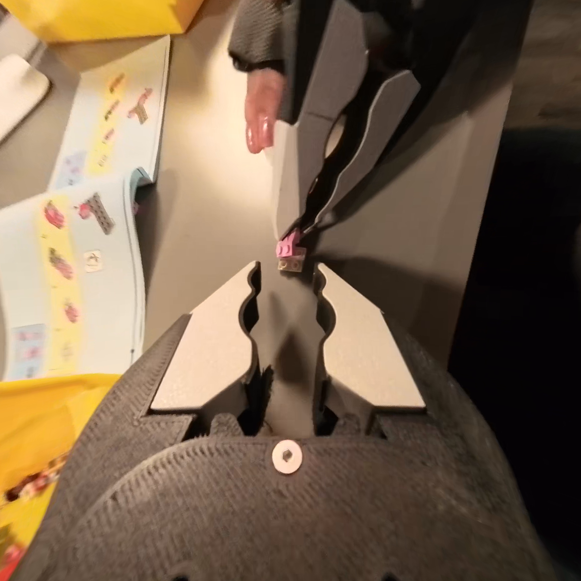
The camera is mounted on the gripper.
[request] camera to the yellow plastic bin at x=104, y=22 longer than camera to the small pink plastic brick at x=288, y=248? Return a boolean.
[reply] true
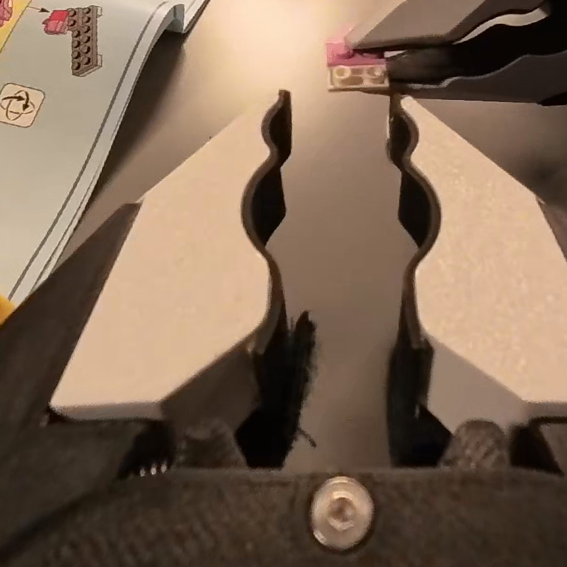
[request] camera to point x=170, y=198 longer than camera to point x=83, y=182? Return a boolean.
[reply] false
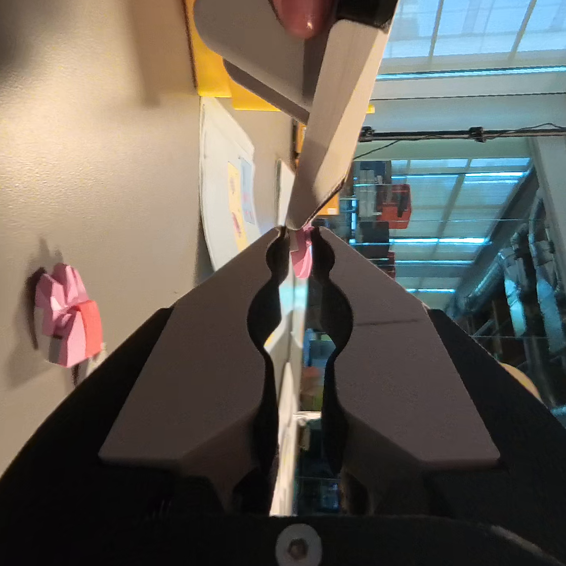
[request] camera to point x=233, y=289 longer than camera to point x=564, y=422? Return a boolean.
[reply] false
